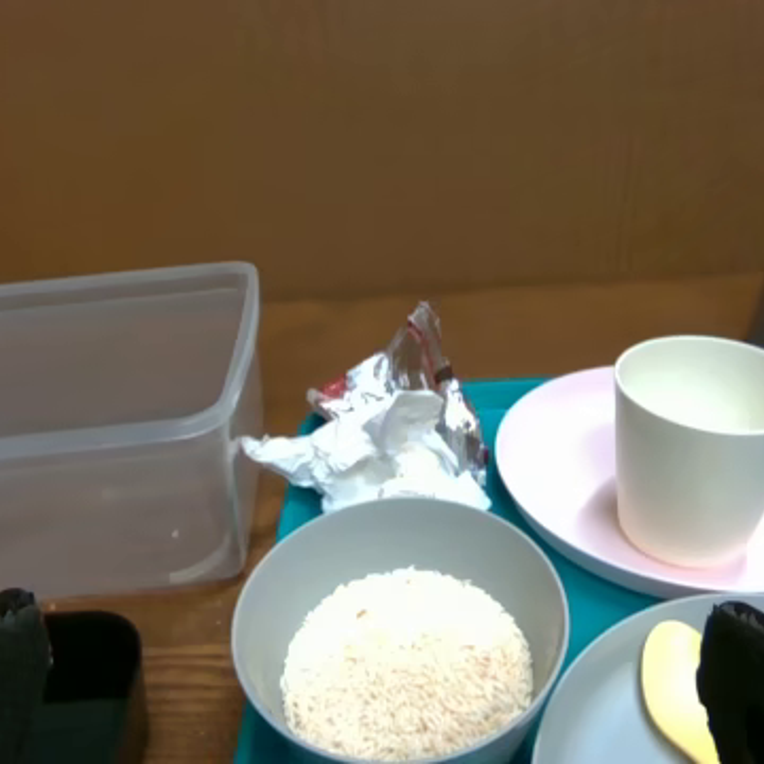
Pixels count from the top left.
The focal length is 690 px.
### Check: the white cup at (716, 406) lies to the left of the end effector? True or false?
false

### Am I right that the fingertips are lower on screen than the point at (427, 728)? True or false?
false

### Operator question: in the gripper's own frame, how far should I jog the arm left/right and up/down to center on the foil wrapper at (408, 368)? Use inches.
0.8 to the right, 4.1 down

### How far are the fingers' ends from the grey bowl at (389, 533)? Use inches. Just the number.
8.2

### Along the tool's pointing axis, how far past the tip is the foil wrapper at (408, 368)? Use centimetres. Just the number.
30.8

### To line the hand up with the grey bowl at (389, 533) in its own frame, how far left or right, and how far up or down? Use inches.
0.2 to the right, 4.7 down

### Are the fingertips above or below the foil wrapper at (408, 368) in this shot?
below

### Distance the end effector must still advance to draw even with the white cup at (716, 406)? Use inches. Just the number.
8.3

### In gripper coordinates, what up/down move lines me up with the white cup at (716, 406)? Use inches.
3.0 down

